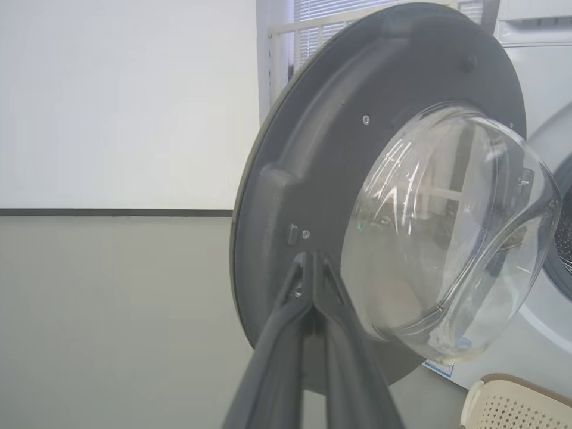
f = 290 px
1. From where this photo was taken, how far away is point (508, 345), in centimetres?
49.1
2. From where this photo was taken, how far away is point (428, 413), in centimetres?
57.4
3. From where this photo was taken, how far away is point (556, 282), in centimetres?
42.6
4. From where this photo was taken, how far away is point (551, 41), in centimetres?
34.9
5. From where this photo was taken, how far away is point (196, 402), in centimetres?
64.3
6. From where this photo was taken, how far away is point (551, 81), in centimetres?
35.9
